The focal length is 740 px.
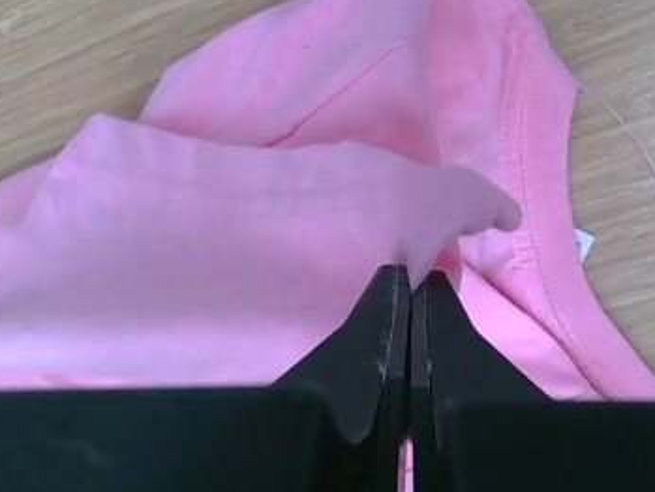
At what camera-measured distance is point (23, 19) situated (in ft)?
1.02

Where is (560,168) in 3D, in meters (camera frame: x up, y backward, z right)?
(0.028, -0.255, 0.083)

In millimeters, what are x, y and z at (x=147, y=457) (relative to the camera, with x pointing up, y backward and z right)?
(-9, -35, -8)

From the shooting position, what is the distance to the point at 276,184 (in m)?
0.26

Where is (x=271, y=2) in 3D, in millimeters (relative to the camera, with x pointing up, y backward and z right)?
(92, -276, -21)

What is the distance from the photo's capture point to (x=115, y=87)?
304 mm

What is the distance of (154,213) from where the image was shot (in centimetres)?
27.0

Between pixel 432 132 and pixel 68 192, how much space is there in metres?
0.14

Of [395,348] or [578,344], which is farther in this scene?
[578,344]

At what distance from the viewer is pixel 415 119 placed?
24.3cm

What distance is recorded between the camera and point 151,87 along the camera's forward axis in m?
0.30

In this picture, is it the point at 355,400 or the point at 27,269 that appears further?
the point at 27,269

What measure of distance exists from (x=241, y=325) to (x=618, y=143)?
0.14 metres

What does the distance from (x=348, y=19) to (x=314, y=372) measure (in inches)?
7.41

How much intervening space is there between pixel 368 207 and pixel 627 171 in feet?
0.31

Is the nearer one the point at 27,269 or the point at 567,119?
the point at 567,119

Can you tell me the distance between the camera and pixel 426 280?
134 mm

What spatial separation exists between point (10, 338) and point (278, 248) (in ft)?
0.34

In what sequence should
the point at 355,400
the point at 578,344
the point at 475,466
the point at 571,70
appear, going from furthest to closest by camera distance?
1. the point at 578,344
2. the point at 571,70
3. the point at 355,400
4. the point at 475,466

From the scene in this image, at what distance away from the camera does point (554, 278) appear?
265 millimetres

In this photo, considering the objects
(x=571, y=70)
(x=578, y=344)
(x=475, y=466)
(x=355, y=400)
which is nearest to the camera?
(x=475, y=466)

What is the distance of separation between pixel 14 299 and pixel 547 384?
197mm

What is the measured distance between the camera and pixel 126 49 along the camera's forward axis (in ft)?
0.98
